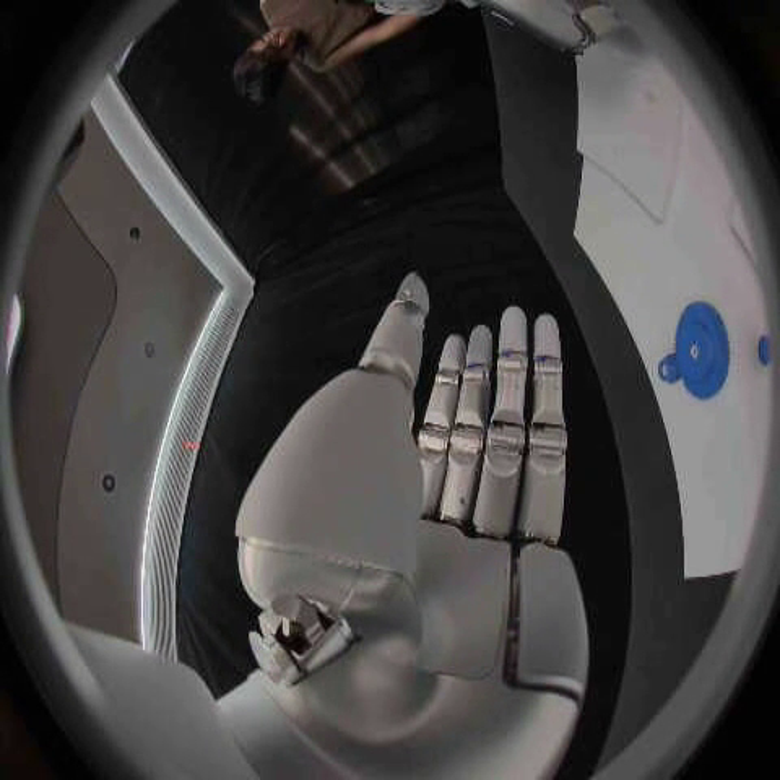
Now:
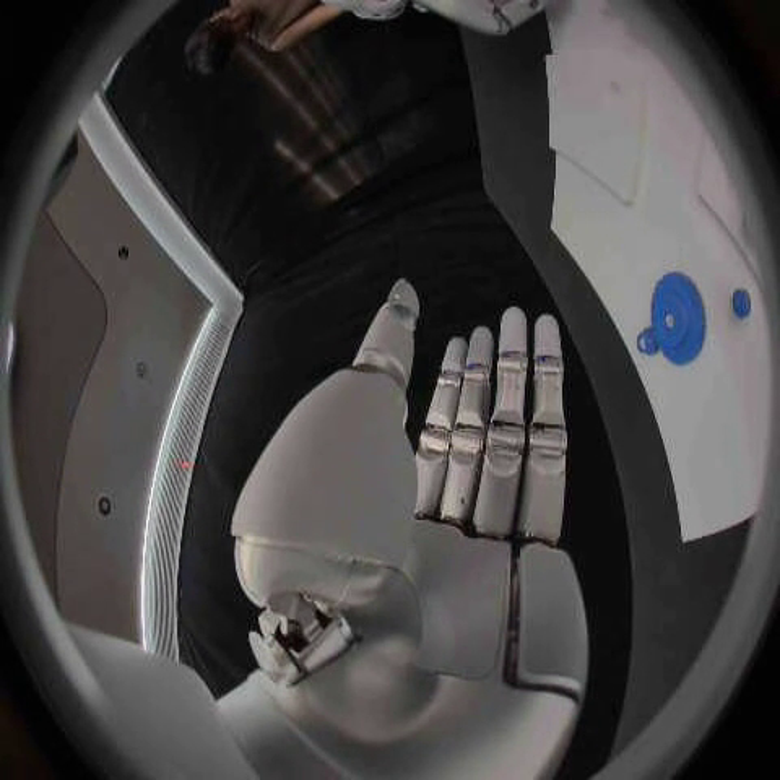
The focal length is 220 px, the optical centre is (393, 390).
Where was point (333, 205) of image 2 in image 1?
[347, 193]
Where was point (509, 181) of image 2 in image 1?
[529, 179]
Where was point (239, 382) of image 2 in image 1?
[247, 367]
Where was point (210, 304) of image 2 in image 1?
[221, 288]
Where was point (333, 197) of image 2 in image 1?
[348, 185]
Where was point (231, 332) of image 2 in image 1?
[241, 316]
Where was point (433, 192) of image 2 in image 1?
[449, 186]
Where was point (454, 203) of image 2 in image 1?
[470, 198]
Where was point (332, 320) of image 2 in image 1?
[342, 310]
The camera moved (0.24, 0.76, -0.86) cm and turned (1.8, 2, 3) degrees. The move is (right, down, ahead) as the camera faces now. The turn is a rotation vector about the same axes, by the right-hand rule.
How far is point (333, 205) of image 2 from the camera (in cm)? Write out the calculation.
In image 1: (347, 193)
Lens distortion: too large to triangulate
Estimated depth ≈ 109.1 cm
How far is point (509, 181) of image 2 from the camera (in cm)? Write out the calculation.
In image 1: (529, 179)
Lens distortion: too large to triangulate
Estimated depth ≈ 35.3 cm
